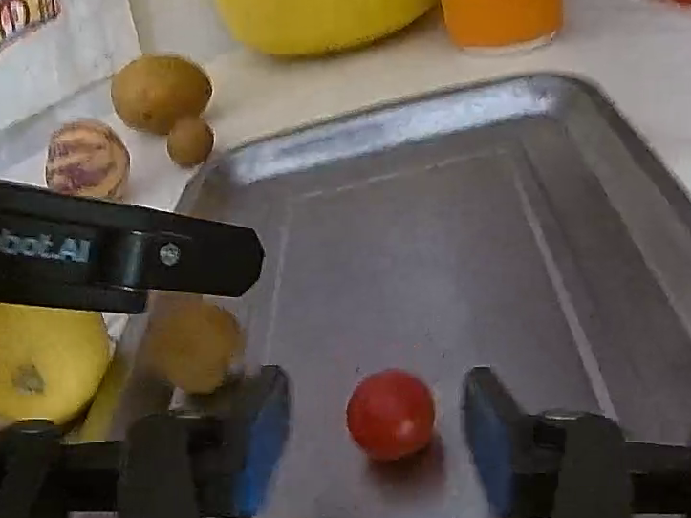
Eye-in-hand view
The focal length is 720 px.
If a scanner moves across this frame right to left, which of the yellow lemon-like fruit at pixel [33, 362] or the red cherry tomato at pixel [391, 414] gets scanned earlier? the red cherry tomato
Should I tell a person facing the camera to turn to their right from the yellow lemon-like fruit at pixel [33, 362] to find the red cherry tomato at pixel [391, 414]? no
